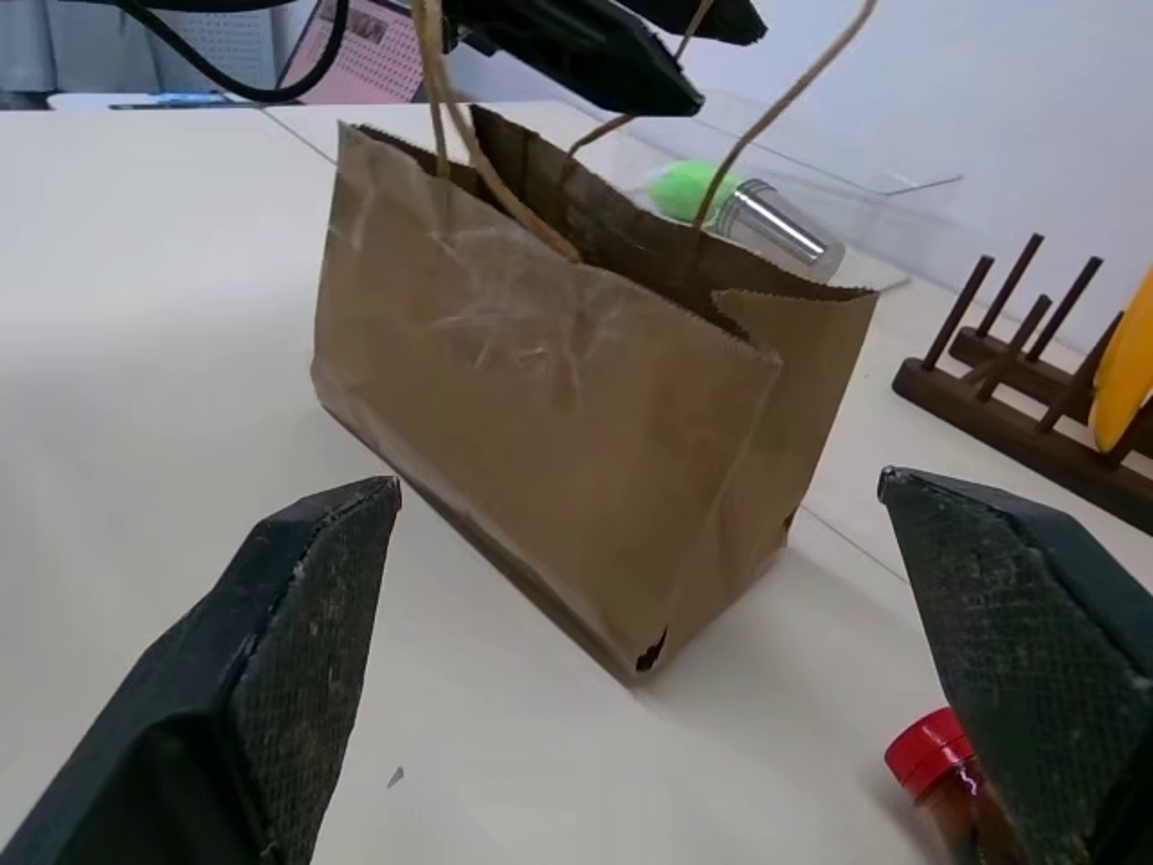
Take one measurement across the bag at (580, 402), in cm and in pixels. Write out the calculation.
True size ≈ 20.9 cm
Edge pixels: (321, 279), (796, 505)
Size in pixels = √((796 − 321)² + (505 − 279)²) = 526 px
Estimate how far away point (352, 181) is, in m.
0.27
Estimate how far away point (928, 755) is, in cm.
20.6
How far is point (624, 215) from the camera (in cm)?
25.9
